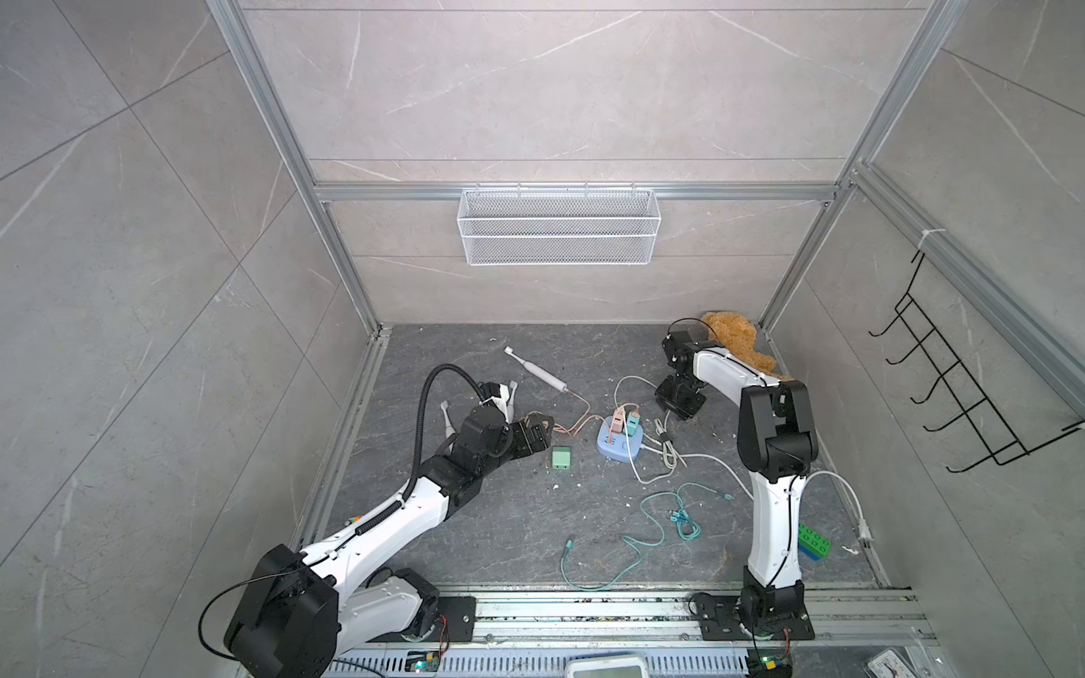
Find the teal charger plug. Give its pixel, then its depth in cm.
(633, 419), 93.6 cm
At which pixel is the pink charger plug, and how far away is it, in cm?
(617, 420), 93.6 cm
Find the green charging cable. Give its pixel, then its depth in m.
(710, 488), 0.913 m
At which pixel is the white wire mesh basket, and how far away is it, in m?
(584, 233), 0.900 m
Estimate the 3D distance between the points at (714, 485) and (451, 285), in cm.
84.6
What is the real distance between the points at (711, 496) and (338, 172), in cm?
109.0
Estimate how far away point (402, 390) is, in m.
1.088
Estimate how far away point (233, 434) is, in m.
0.730
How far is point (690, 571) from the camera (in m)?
0.812
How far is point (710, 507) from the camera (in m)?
0.887
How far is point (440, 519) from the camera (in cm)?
57.0
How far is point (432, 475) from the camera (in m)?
0.595
